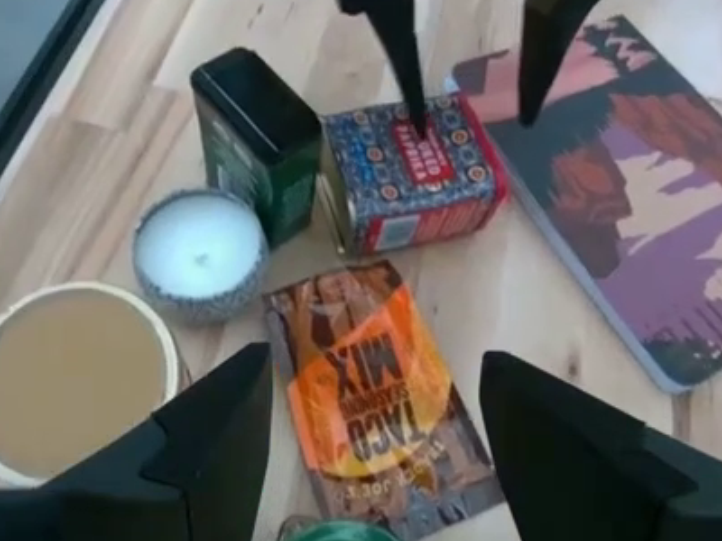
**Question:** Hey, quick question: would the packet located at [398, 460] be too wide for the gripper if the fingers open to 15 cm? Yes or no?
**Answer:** no

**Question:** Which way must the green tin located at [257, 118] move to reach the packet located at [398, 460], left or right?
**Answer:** right

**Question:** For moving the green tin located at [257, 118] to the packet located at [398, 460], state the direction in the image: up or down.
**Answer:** down

